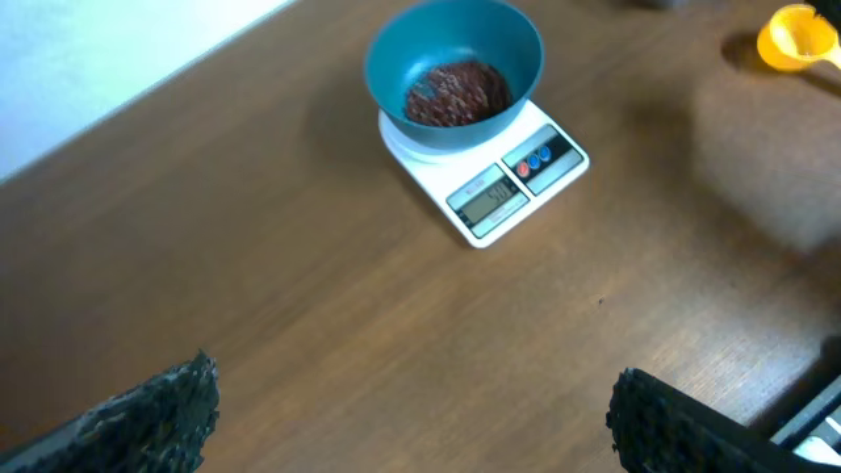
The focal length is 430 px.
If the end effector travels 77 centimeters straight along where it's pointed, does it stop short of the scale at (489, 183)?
no
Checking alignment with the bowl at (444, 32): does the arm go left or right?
right
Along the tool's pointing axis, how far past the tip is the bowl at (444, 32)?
approximately 43.8 centimeters
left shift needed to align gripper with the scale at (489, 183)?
no
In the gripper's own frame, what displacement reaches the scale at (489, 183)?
right 6.9 centimeters, down 7.0 centimeters, forward 34.4 centimeters
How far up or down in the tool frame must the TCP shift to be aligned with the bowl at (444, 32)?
up 6.9 centimeters
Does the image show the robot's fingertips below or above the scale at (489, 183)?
below
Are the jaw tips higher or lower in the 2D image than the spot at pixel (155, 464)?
higher
